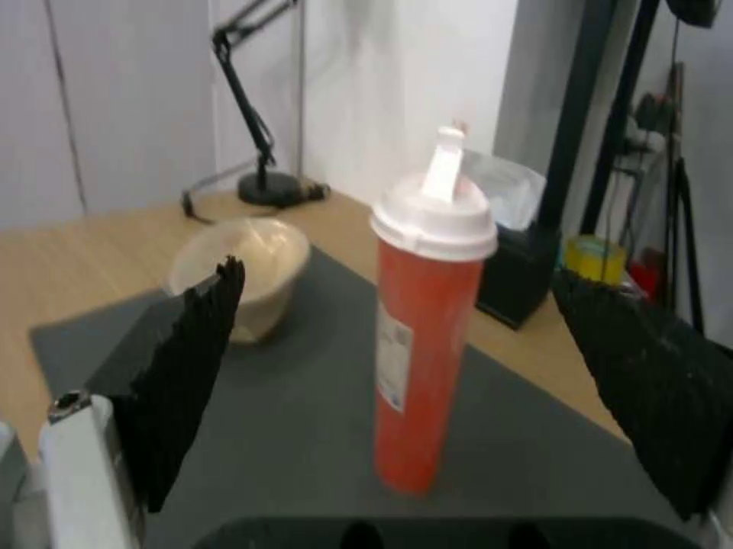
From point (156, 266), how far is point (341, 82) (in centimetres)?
52.9

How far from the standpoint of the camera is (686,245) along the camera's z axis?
6.332 feet

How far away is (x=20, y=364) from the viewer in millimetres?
388

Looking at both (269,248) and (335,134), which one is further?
(335,134)

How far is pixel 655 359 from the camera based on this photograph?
81 mm

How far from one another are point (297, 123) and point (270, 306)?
0.656m

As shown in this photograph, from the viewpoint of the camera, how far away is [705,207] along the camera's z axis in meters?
1.975

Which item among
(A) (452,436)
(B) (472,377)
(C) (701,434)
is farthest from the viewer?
(B) (472,377)

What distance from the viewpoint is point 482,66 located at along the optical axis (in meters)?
0.648

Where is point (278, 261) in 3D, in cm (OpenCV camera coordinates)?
(-13.0, -1.2, 53.4)

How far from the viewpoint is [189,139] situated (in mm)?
1156

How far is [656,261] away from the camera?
7.124 ft

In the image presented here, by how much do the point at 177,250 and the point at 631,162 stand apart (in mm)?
1674

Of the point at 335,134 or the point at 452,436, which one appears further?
the point at 335,134

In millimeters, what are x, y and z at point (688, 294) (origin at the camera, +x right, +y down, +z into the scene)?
(1770, 89, 2023)

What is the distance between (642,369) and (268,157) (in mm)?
835

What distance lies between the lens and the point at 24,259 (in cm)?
54.8
